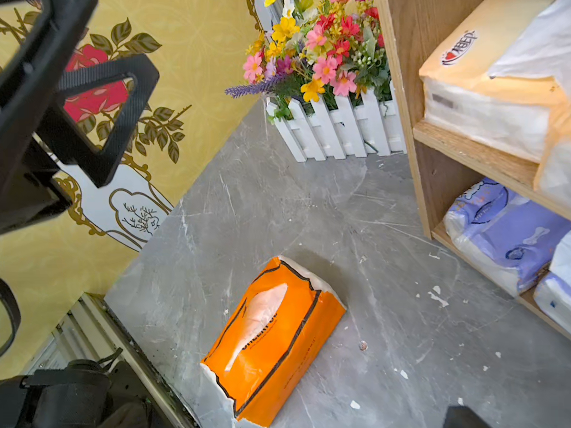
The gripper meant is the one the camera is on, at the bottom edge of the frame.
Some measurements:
distance gripper fingertips→the orange pack near (272, 338)?
=> I estimate 24.1 centimeters.
